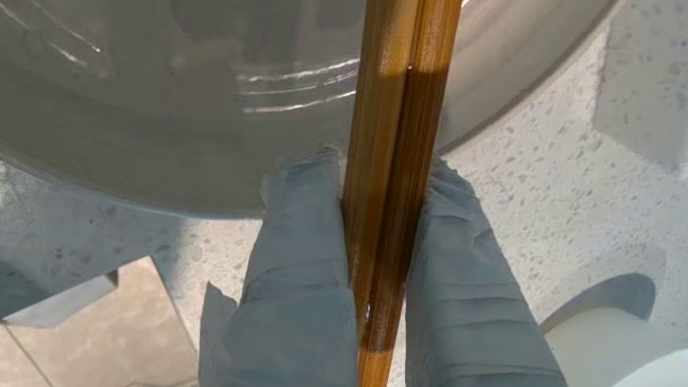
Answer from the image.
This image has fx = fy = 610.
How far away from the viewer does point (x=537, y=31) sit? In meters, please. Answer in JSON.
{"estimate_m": 0.168}
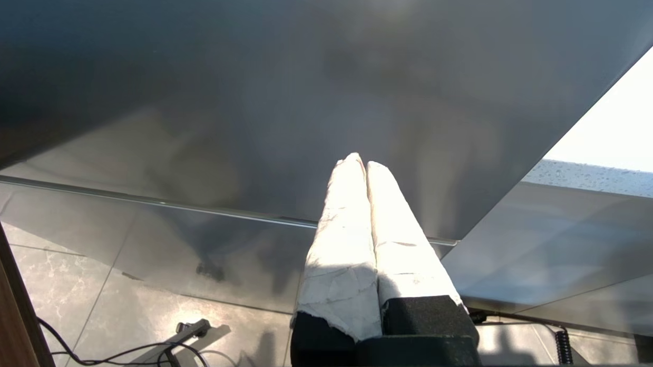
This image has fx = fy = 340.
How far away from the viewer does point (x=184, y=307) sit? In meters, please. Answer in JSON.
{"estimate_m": 0.996}
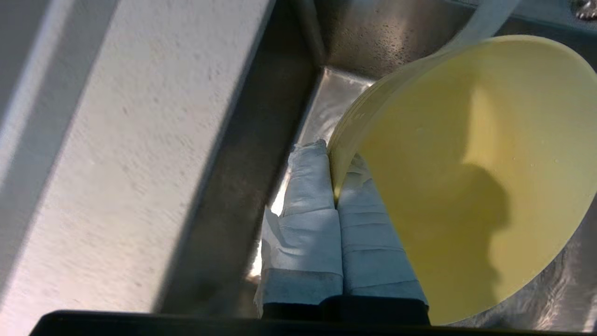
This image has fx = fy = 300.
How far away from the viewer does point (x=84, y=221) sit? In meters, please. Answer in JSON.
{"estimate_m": 0.282}
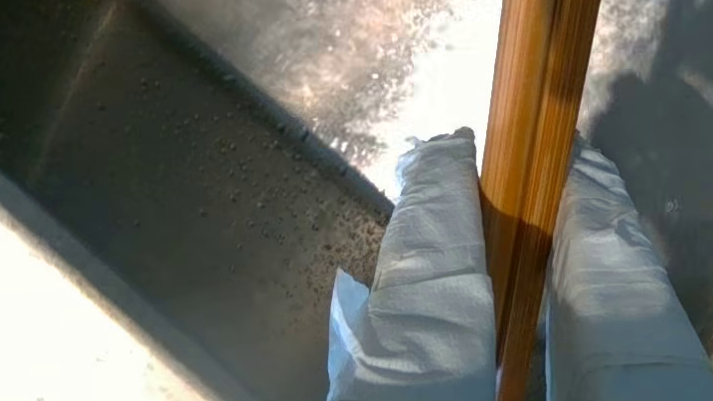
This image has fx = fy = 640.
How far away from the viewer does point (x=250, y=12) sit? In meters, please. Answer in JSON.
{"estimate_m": 0.425}
